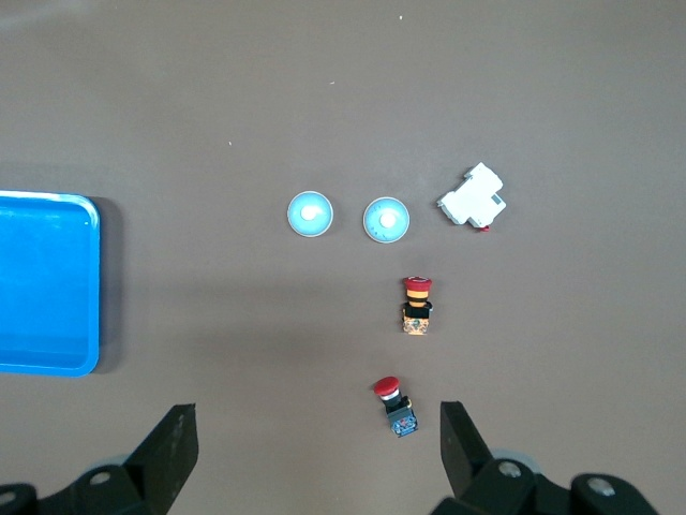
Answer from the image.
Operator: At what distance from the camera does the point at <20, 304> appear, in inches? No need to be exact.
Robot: 24
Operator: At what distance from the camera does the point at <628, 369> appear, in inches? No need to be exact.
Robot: 23
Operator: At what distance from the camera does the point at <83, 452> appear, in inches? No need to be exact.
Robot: 25
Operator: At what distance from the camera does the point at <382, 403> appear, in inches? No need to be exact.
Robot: 24
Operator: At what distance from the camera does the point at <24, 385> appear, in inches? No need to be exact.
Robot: 25
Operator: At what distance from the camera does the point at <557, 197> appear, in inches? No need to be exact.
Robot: 23
